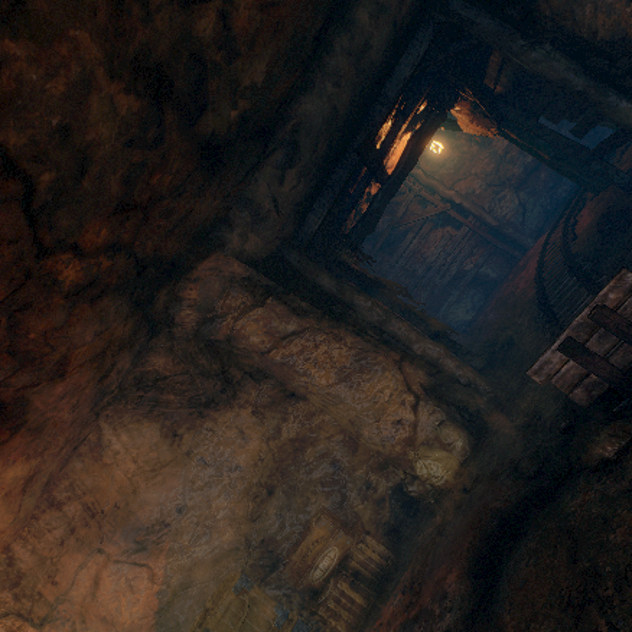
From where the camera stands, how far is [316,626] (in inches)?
293

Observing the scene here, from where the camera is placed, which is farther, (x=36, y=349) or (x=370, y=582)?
(x=370, y=582)

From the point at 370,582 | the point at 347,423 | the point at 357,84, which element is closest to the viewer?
the point at 370,582

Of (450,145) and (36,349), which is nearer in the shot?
(36,349)

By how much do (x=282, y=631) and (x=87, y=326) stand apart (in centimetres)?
442

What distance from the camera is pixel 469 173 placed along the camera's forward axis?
1563 centimetres

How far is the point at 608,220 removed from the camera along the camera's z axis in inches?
335

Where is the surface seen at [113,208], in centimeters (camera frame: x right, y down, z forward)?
(-196, -101, 446)

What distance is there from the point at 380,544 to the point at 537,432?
2785 mm

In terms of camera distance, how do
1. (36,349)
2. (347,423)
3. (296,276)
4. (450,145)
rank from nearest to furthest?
(36,349)
(347,423)
(296,276)
(450,145)

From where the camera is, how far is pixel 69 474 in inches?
283

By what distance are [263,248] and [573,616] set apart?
6198 mm

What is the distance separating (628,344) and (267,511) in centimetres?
641

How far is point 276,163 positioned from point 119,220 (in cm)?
320

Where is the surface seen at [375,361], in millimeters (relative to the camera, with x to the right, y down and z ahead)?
(931, 751, 7349)

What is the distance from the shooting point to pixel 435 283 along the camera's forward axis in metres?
15.9

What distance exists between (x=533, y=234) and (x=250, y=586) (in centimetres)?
1392

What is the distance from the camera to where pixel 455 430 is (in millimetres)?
6928

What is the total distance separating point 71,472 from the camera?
23.6ft

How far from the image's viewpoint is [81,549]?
297 inches

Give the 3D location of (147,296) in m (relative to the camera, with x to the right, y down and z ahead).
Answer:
(-2.43, -0.26, 6.57)

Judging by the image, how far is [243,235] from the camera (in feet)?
24.4

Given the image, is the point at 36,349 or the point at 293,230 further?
the point at 293,230
